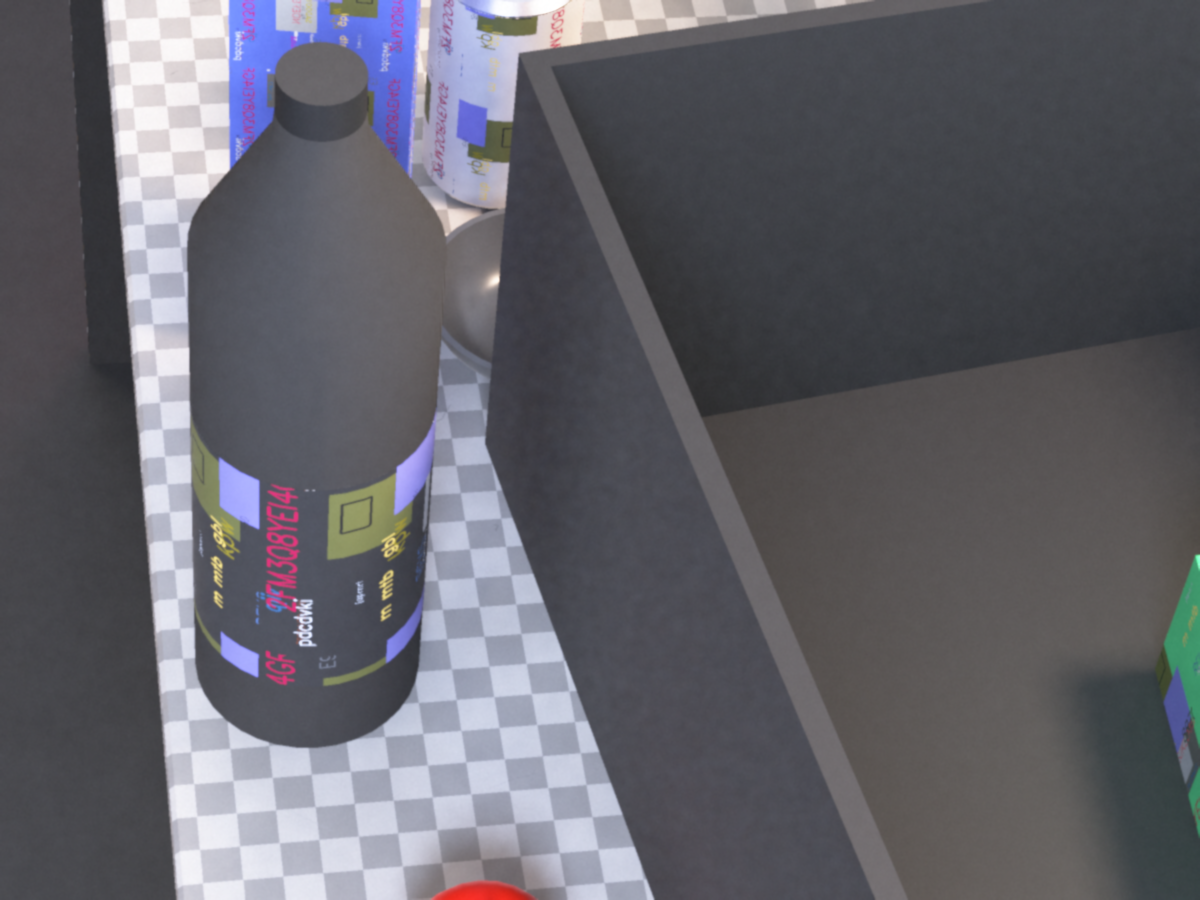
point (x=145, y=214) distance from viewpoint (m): 1.4
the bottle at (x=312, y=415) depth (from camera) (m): 1.1
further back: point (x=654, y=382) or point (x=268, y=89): point (x=268, y=89)
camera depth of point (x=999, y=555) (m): 1.3
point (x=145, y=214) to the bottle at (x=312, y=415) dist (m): 0.4
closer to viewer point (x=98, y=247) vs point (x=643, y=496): point (x=643, y=496)
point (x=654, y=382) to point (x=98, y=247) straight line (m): 1.3
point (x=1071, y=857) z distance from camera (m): 1.2
